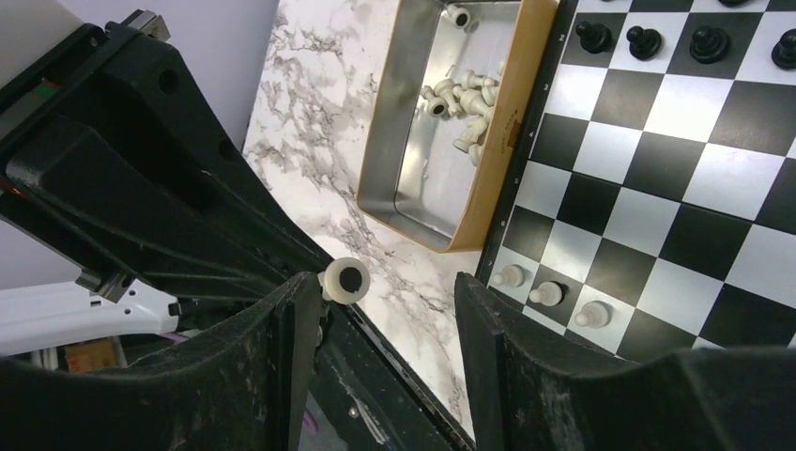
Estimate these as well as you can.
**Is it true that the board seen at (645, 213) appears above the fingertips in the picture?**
yes

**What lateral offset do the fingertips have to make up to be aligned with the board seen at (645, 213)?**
right 143mm

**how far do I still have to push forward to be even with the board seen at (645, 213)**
about 71mm

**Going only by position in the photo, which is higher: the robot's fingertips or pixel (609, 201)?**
pixel (609, 201)

